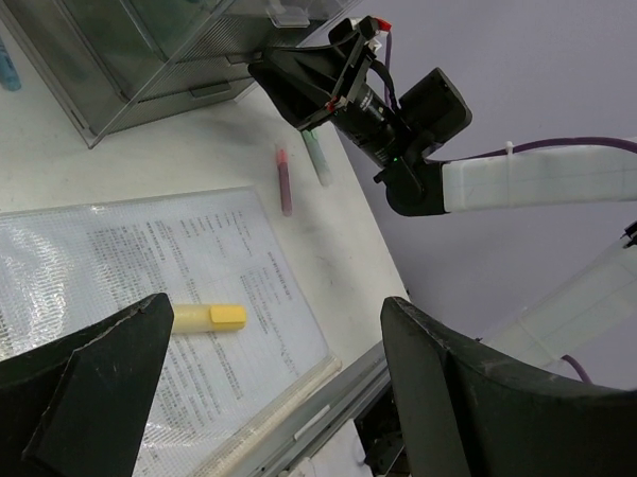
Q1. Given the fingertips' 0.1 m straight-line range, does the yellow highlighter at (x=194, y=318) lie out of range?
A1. yes

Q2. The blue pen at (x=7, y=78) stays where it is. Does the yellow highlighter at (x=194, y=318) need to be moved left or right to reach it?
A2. left

